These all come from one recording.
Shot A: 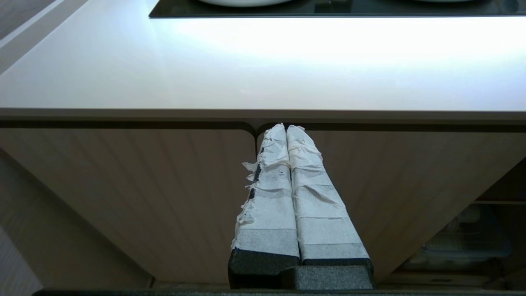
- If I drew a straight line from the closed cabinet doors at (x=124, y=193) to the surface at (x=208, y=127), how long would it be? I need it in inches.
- 10.9 inches or so.
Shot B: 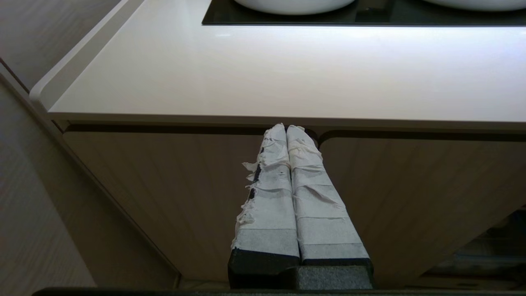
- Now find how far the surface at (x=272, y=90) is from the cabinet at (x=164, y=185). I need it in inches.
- 11.5 inches
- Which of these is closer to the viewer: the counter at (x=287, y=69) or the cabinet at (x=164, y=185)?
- The counter, by the look of it.
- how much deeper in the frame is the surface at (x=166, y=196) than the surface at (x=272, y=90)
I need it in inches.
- 5.7 inches farther.
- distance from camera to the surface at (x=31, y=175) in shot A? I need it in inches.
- Estimated at 21.1 inches.
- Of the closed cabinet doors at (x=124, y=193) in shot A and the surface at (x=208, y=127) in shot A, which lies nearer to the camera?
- I'd say the surface at (x=208, y=127) in shot A.
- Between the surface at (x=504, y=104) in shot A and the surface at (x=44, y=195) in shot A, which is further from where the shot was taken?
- It would be the surface at (x=44, y=195) in shot A.
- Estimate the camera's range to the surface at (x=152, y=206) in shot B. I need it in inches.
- 23.9 inches or so.
